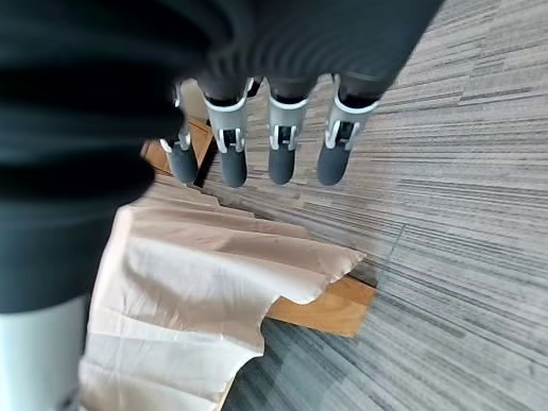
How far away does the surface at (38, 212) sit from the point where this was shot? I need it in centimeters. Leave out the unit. 5.1
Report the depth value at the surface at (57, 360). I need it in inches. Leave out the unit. 2.5
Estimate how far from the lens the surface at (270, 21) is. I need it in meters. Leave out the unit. 0.070
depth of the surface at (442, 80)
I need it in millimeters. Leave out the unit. 805
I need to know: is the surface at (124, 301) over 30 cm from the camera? Yes.
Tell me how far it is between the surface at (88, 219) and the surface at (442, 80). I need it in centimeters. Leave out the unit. 88.8
